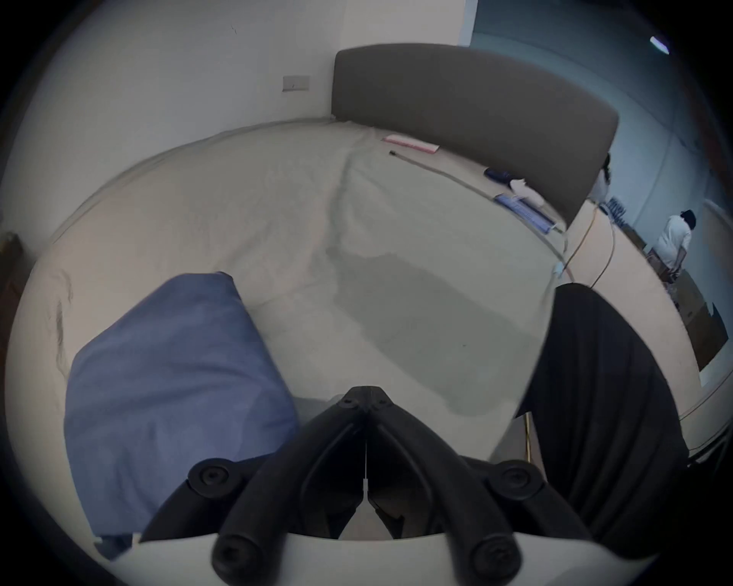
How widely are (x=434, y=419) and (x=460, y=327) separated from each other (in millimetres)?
95

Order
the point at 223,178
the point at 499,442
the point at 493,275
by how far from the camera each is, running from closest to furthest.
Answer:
the point at 499,442, the point at 493,275, the point at 223,178

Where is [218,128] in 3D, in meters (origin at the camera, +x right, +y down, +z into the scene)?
(-0.810, -0.901, 0.762)

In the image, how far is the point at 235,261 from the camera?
0.694 feet

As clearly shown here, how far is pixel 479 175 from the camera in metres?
0.595

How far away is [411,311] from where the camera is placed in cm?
20.6

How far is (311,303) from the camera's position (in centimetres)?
19.6

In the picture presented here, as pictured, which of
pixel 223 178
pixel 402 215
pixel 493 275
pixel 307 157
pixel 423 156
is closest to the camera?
pixel 493 275

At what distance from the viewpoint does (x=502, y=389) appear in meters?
0.164

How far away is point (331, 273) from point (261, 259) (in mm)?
82

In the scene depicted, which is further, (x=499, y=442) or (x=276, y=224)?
(x=276, y=224)

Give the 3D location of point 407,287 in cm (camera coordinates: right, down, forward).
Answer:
(4.2, -0.7, 22.5)

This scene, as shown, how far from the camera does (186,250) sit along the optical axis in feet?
0.697

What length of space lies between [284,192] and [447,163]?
0.567 meters

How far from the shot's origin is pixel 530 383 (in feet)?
0.561

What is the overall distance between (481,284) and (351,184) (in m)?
0.282

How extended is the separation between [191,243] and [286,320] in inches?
7.46

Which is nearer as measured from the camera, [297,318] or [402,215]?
[297,318]

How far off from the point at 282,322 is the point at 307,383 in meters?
0.059

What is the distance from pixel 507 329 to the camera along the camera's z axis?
0.684ft

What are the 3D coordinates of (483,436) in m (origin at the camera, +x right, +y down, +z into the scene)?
(0.096, 0.118, 0.137)

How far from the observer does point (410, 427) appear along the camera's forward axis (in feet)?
0.223
